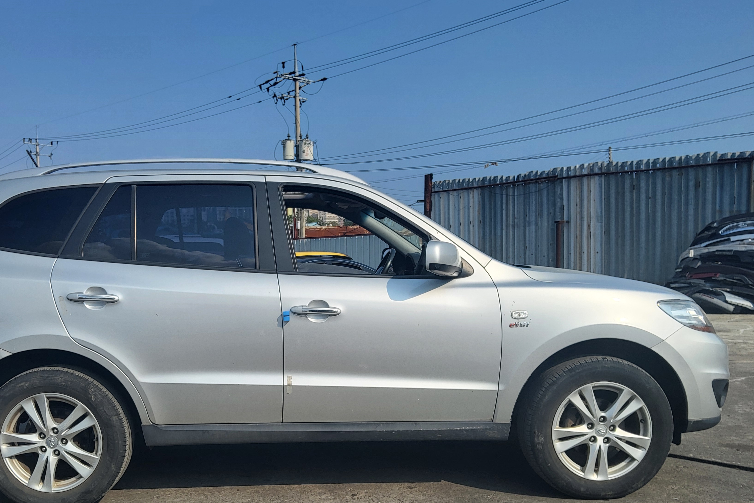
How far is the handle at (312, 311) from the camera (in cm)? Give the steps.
Edge pixels: (290, 310), (340, 312)
Actual size ~ 24.0 cm
Apparent size = sqrt((340 - 290)**2 + (312 - 310)**2) = 50 px
Focal length ~ 710 px
Depth = focal length * actual size / apparent size = 710 * 24.0 / 50 = 340.8 cm
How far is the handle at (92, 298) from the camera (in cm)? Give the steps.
Edge pixels: (66, 297), (119, 299)
Actual size ~ 25.3 cm
Apparent size = sqrt((119 - 66)**2 + (299 - 297)**2) = 53 px
Depth = focal length * actual size / apparent size = 710 * 25.3 / 53 = 338.9 cm
